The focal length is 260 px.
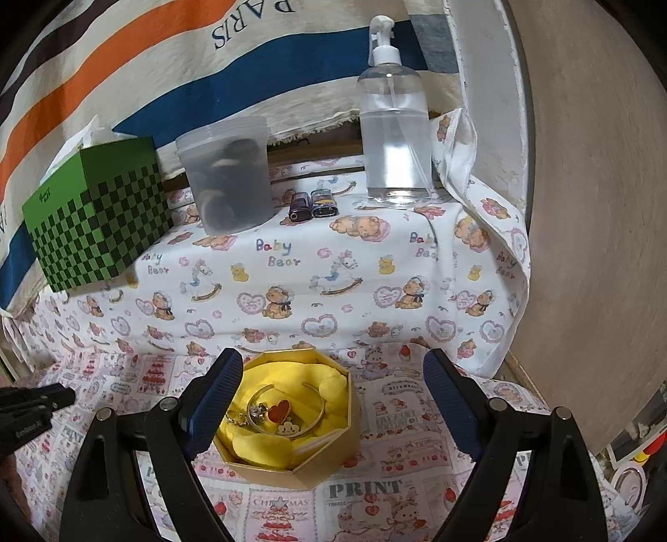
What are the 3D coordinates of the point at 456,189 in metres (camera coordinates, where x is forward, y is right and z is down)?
(0.213, 0.117, -0.088)

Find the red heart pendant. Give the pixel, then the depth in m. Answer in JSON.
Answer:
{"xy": [280, 410], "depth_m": 0.194}

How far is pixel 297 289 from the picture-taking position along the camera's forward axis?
235mm

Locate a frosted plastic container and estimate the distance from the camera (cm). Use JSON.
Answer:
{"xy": [227, 175], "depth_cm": 20.1}

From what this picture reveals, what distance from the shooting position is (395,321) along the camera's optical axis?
0.262m

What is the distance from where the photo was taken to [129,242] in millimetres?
204

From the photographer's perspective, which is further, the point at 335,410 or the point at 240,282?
the point at 240,282

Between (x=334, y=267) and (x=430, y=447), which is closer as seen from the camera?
(x=430, y=447)

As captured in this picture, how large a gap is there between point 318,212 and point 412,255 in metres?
0.095

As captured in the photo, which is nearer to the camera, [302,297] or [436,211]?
[436,211]

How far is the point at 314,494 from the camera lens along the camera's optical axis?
136 mm

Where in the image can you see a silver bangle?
(316, 417)

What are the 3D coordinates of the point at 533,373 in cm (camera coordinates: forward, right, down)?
(20.5, 22.1, 10.3)

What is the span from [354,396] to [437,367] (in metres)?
0.107

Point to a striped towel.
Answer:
[166,75]

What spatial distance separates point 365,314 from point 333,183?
6.35 inches

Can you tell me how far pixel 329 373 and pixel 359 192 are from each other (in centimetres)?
20.8

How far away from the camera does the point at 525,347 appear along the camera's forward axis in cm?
22.1

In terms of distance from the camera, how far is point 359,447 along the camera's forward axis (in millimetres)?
168

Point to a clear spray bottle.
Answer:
(394,124)

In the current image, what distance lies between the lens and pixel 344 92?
219 mm

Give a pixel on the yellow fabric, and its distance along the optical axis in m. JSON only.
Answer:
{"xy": [267, 446], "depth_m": 0.136}

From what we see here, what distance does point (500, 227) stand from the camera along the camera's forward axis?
19.5cm
